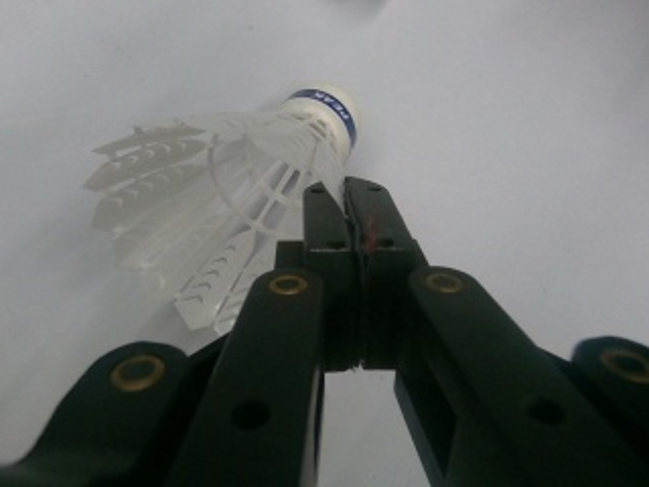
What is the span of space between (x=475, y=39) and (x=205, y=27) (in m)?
0.110

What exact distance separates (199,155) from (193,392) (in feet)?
0.315

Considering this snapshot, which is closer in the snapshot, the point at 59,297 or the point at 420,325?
the point at 420,325

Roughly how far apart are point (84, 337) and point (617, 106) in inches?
9.27

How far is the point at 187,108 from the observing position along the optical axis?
0.502 feet

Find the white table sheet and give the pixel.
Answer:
(546, 130)

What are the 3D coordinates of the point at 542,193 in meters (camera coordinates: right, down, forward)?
(0.091, -0.021, 0.184)

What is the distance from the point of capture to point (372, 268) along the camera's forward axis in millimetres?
88

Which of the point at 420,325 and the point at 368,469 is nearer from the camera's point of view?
the point at 420,325

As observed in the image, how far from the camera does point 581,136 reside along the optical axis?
192 millimetres

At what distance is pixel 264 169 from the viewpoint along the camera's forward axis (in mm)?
143

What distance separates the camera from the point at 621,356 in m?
0.064

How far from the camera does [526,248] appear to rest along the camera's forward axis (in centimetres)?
17.9

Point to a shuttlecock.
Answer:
(224, 218)

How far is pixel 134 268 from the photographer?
5.54 inches

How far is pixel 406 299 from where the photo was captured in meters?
0.081

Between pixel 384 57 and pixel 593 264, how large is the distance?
122 mm

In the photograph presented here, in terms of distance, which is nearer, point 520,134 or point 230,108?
point 230,108

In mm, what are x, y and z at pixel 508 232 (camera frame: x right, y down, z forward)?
(74, -4, 178)
